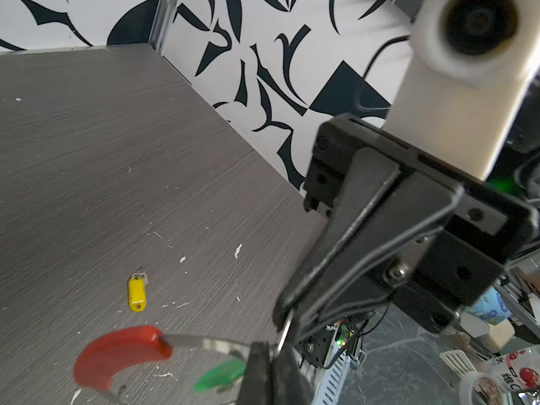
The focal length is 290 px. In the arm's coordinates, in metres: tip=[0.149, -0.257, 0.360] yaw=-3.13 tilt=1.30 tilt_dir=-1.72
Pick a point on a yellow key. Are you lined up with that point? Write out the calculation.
Yellow key: pixel (137, 292)
Going straight down, the gripper lands: below the picture
Offset right in the picture ≈ -0.020 m
Offset up in the picture ≈ 0.180 m
Picture right, in the arm's axes = (cos(yaw), sin(yaw)) = (cos(-3.13), sin(-3.13)) = (-1.000, -0.012)
Picture up, in the arm's axes = (-sin(yaw), cos(yaw)) = (0.012, -1.000)
Move = offset right × picture right + offset up × picture up = -0.020 × (-1.000, -0.012) + 0.180 × (0.012, -1.000) = (0.022, -0.180) m
Target = tip + move = (0.149, -0.257) + (0.022, -0.180) = (0.171, -0.437) m
Length of the move = √(0.022² + (-0.180)²) = 0.181 m
Lined up (within 0.02 m)? 0.181 ≥ 0.02, so no
